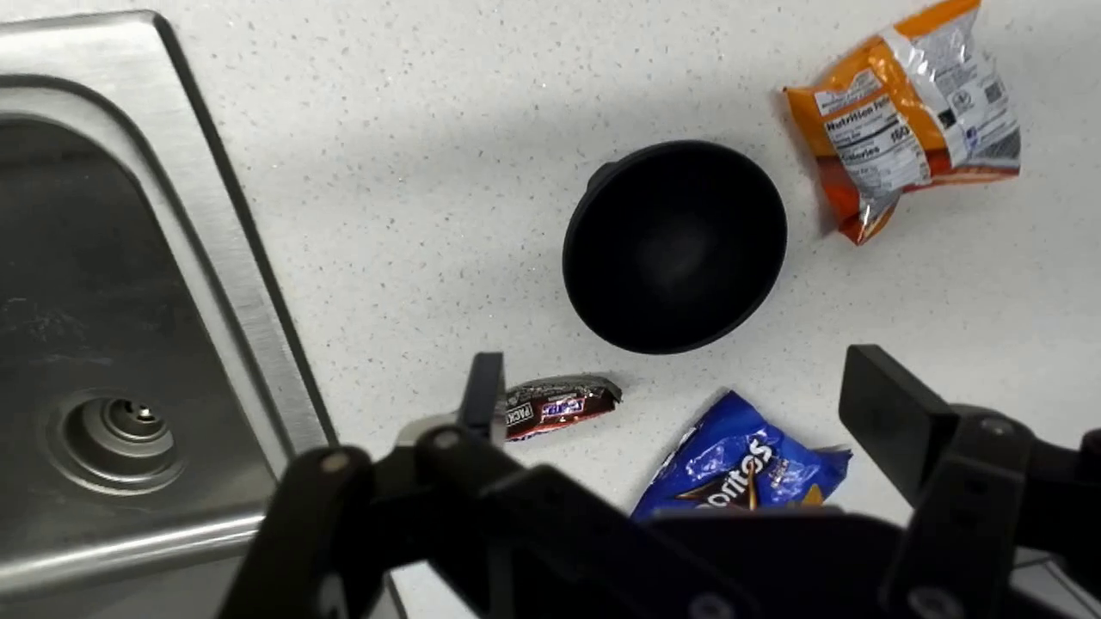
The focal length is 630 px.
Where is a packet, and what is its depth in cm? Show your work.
Position in the image: (904, 119)
Edge pixels: (875, 36), (940, 184)
Size in the image = √((940 - 875)² + (184 - 36)²) = 162 px
Actual size ≈ 8.6 cm
Depth = focal length · actual size / size in the image = 630 · 8.6 / 162 = 33.4 cm
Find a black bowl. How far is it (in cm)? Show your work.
Position in the image: (678, 224)
Edge pixels: (564, 263), (786, 231)
Size in the image = √((786 - 564)² + (263 - 231)²) = 224 px
Actual size ≈ 11.8 cm
Depth = focal length · actual size / size in the image = 630 · 11.8 / 224 = 33.2 cm
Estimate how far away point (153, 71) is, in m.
0.301
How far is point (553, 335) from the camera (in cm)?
40.2
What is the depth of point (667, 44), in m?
0.329
